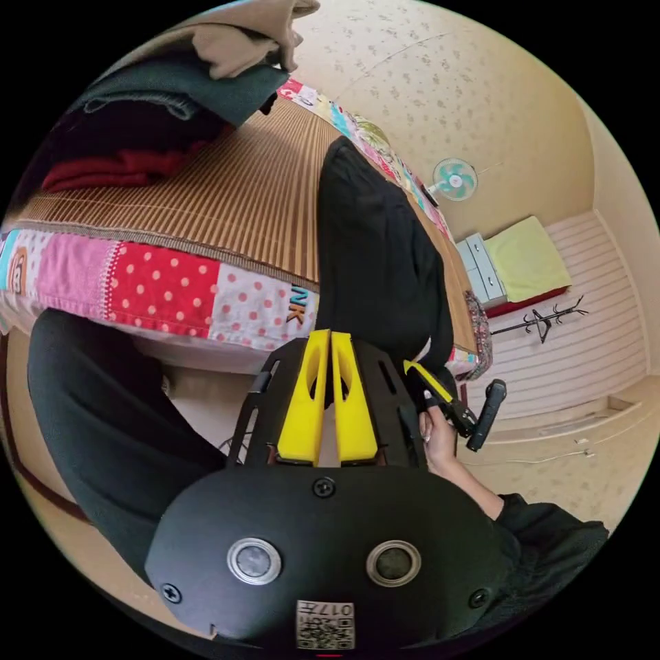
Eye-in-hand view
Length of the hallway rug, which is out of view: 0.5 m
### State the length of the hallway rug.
0.5 m

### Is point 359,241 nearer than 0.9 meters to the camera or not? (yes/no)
Yes.

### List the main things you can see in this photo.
Gripper, bed, folded clothes, black garment, fan, coat rack, drawers

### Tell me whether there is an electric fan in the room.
Yes, there is.

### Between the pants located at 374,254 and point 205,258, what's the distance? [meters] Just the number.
0.296

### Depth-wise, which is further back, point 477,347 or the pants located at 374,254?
point 477,347

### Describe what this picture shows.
A fisheye view shows a black gripper with yellow jaws held in front of a bed with a black garment and a pile of folded clothes on it, in a room with patterned wallpaper.

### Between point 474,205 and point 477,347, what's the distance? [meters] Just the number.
1.760

